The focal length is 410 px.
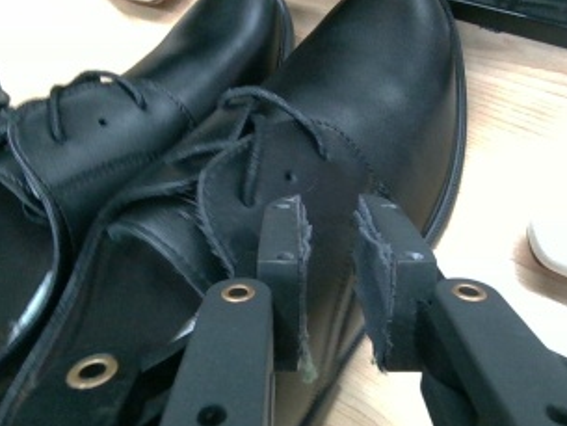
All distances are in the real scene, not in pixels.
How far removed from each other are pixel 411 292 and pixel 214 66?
0.183m

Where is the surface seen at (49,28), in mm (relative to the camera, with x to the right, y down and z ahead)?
(-216, -170, 375)

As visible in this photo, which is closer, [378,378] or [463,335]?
[463,335]

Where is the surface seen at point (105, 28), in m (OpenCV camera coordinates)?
(-0.152, -0.158, 0.347)

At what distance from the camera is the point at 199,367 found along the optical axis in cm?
5.5

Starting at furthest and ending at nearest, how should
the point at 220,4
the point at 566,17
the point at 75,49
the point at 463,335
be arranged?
the point at 75,49, the point at 220,4, the point at 566,17, the point at 463,335

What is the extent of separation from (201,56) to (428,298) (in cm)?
19.0

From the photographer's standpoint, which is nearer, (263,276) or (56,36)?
(263,276)

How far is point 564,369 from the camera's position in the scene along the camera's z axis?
52mm

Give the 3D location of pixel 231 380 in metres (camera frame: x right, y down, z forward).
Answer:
(-0.007, 0.022, 0.053)

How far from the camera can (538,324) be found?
0.529 ft

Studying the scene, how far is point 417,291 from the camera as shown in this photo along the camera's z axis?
7.5cm

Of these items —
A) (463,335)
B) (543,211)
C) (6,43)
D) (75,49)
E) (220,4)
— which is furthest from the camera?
(6,43)

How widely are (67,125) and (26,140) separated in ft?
0.055

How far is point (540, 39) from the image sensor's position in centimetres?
21.1

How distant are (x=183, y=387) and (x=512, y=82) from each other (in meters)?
0.225

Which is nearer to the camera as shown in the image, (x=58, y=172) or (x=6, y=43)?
(x=58, y=172)

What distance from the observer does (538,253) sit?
0.153m

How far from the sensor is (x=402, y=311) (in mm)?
75

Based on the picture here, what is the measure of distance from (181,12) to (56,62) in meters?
0.119

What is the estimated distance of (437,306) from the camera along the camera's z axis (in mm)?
68

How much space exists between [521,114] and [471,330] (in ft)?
0.591

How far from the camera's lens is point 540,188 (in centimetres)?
18.2
